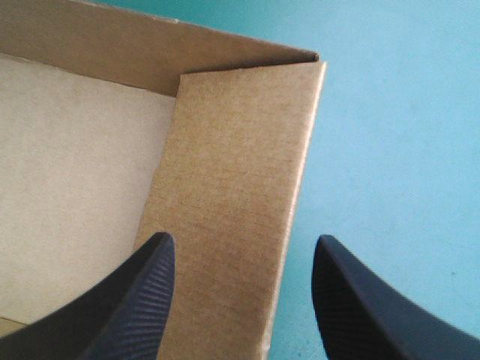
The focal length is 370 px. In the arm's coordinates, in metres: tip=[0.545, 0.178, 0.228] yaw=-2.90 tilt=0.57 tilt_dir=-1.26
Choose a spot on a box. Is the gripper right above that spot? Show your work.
Box: pixel (97, 79)
Spot straight below the gripper: (245, 255)
Error right in the image: about -0.110 m
Error up in the image: about 0.119 m
Image right, in the arm's axes = (cos(yaw), sin(yaw)) = (cos(-2.90), sin(-2.90)) = (-0.971, -0.239)
Image up, in the arm's axes = (-sin(yaw), cos(yaw)) = (0.239, -0.971)
Move = error right * image right + error up * image up = -0.110 * (-0.971, -0.239) + 0.119 * (0.239, -0.971) = (0.135, -0.089) m
New position = tip + move = (0.545, 0.178) + (0.135, -0.089) = (0.680, 0.089) m
Length of the move = sqrt(0.135^2 + (-0.089)^2) = 0.162 m
Lined up (within 0.02 m)? 0.162 >= 0.02, so no
